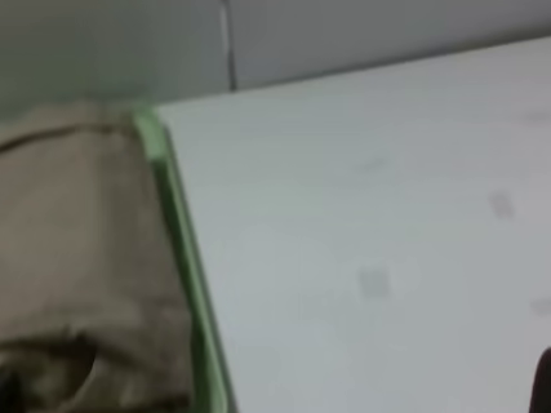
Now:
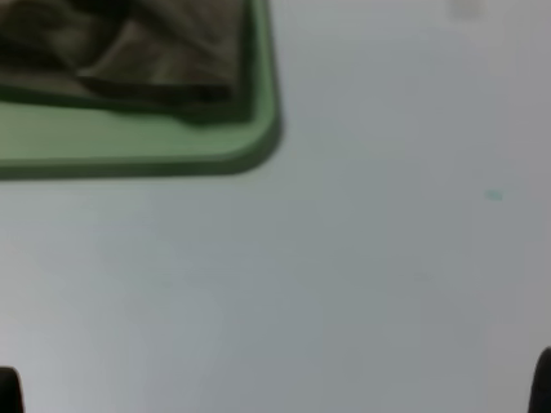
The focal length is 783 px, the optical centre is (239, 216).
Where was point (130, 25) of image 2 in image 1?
[98, 363]
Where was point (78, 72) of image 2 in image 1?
[58, 408]
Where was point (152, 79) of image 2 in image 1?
[121, 400]
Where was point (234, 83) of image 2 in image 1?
[191, 389]
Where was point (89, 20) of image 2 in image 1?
[64, 363]
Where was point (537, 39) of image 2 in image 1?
[434, 303]
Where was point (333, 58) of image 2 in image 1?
[272, 349]
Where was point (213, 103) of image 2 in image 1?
[176, 410]
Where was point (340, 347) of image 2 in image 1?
out of view
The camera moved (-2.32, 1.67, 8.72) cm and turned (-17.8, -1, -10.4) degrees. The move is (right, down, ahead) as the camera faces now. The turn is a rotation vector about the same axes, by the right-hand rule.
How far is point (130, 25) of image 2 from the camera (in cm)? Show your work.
In image 1: (98, 363)
Lens distortion: small
With the camera's turn undone = (98, 363) rotated by (17.8, 1, 10.4) degrees = (111, 92)
Parallax in y = 92 - 25 = 67 px
Pixels from centre = 92 - 216 = -124 px
Depth = (focal length * move down - pixels from centre * move ahead) / parallax = (783 * 1.67 - (-124) * 8.72) / 67 = (1307.61 - (-1081.28)) / 67 = 2388.89 / 67 = 35.7 cm
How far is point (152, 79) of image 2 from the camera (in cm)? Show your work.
In image 1: (121, 400)
Lens distortion: small
With the camera's turn undone = (121, 400) rotated by (17.8, 1, 10.4) degrees = (128, 132)
Parallax in y = 132 - 79 = 53 px
Pixels from centre = 132 - 216 = -84 px
Depth = (focal length * move down - pixels from centre * move ahead) / parallax = (783 * 1.67 - (-84) * 8.72) / 53 = (1307.61 - (-732.48)) / 53 = 2040.09 / 53 = 38.5 cm
